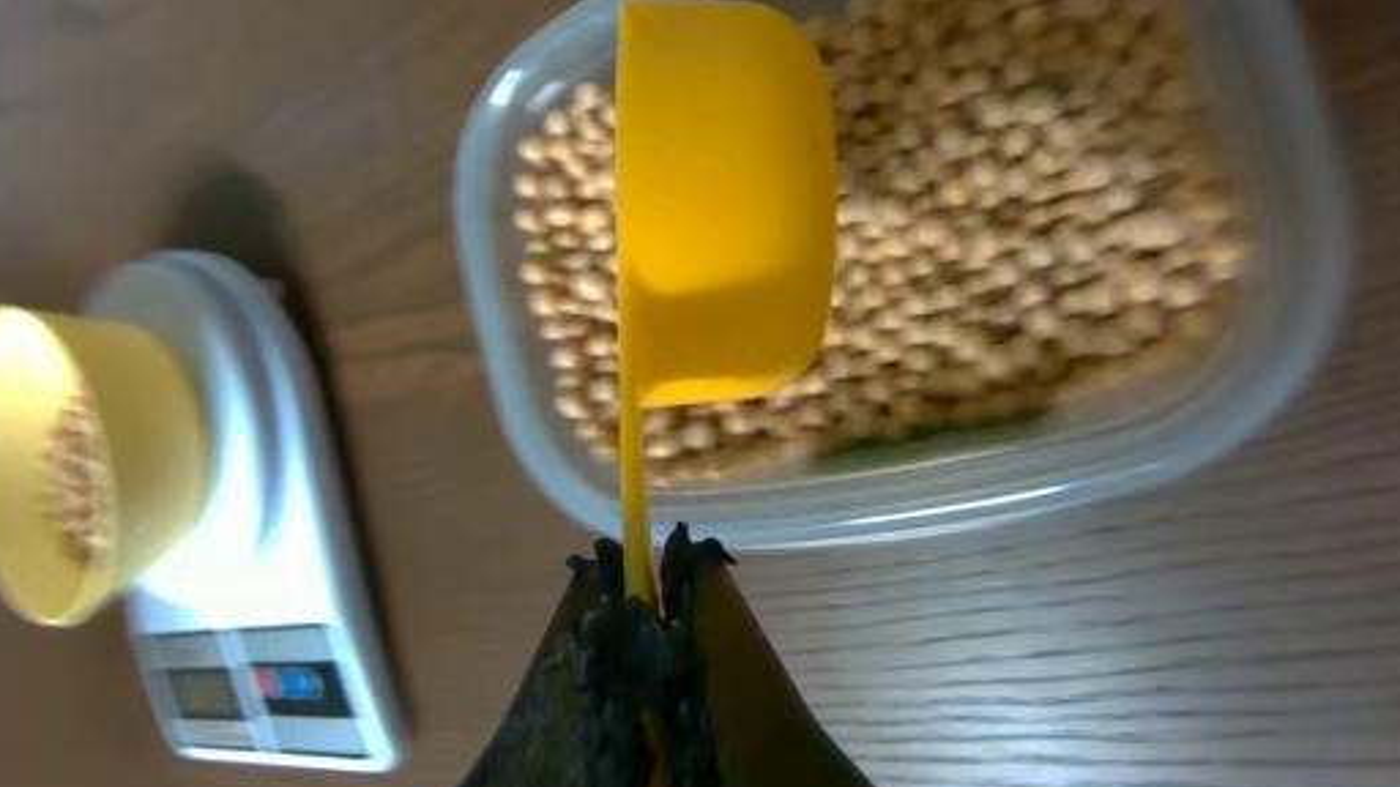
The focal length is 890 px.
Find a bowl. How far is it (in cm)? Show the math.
Pixel: (88, 359)
Edges: (80, 318), (80, 621)
Size in pixels = 621 - 318 = 303 px
True size ~ 10.8 cm
Depth = focal length * true size / size in pixels = 890 * 10.8 / 303 = 31.7 cm
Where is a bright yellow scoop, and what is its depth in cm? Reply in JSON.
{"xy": [725, 206], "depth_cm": 11.1}
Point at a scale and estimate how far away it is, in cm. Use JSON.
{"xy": [252, 624], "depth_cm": 35.8}
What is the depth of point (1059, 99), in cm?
16.8
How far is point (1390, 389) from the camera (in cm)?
17.4
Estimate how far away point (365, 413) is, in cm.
34.4
